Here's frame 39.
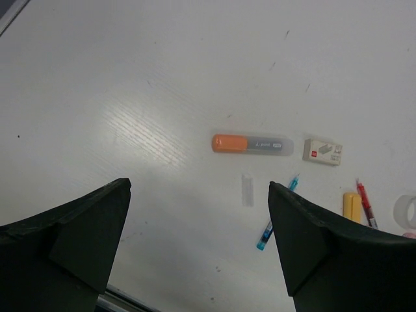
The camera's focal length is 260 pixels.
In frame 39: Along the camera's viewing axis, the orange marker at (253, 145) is thirty-five centimetres out.
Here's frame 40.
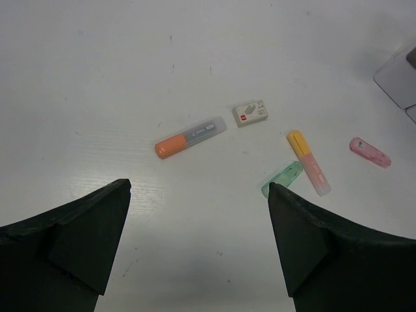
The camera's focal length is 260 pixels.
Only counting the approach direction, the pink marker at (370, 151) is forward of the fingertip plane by twenty-two centimetres.
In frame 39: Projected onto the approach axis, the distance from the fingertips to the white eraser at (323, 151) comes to sixteen centimetres.
